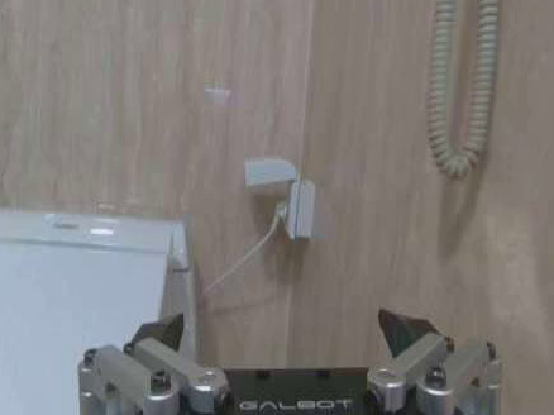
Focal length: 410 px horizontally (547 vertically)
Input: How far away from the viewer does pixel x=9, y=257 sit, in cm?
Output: 57.4
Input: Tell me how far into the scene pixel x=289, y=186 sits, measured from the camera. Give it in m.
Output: 0.895
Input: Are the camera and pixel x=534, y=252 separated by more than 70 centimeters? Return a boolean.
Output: false
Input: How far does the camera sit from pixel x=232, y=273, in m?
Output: 0.955
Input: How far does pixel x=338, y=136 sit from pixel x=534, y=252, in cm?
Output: 42.7
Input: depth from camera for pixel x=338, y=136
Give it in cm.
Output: 72.4
